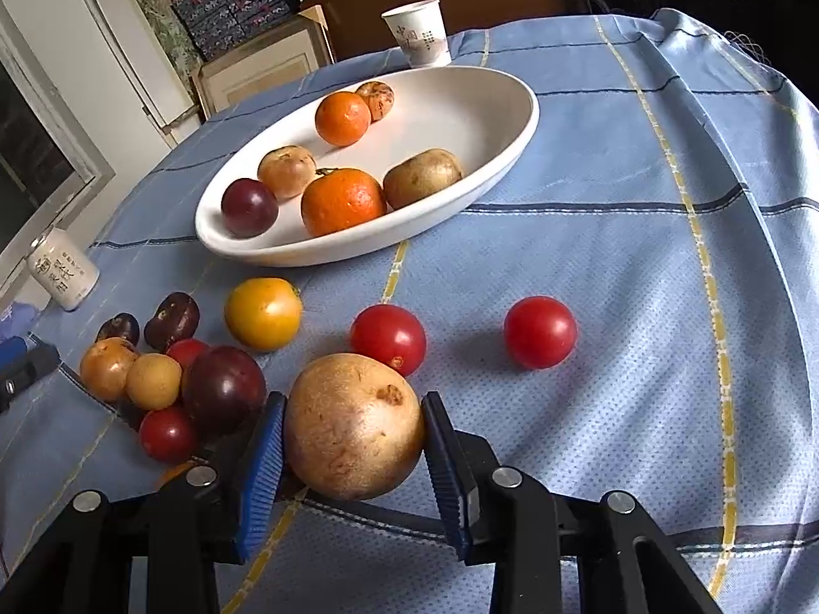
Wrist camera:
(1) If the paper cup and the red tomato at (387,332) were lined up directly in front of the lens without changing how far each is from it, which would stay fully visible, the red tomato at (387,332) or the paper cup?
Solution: the red tomato
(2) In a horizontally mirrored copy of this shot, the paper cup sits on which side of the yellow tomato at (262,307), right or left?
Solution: left
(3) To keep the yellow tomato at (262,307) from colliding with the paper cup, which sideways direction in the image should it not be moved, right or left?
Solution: right
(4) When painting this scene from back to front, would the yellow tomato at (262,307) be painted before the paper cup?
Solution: no
